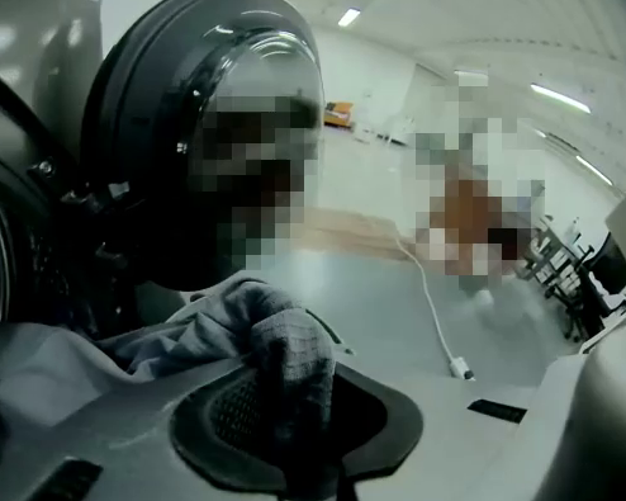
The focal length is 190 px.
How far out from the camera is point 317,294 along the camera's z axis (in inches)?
26.03

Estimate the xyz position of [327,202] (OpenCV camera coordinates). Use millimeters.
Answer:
(132, -422, 1666)

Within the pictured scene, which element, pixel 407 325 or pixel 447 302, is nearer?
pixel 407 325

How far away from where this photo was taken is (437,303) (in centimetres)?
75.9

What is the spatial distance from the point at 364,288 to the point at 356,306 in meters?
0.094

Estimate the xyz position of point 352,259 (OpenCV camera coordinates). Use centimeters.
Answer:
(17.5, 3.8, 83.6)

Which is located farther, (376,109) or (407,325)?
(376,109)

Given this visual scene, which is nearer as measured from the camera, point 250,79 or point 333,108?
point 250,79

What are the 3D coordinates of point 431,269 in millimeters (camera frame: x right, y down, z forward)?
(609, 93, 922)

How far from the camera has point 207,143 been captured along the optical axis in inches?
5.18

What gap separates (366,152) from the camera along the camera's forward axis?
3.238 metres

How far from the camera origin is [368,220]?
4.816 feet

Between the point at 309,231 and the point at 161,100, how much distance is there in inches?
38.54

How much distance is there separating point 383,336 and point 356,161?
2690mm

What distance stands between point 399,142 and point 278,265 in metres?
5.938

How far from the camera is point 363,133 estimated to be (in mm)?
4412

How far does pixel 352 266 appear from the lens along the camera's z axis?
0.800m

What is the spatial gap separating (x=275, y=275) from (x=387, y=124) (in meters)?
5.849

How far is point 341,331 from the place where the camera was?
579 millimetres

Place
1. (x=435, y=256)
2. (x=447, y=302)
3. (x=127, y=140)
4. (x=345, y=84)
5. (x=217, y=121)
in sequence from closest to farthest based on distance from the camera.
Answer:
(x=127, y=140)
(x=217, y=121)
(x=447, y=302)
(x=435, y=256)
(x=345, y=84)

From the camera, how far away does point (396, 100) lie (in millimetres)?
4348

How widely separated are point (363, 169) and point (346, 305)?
2.340 meters

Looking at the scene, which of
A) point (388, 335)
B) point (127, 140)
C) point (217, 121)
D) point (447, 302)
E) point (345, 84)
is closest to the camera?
point (127, 140)
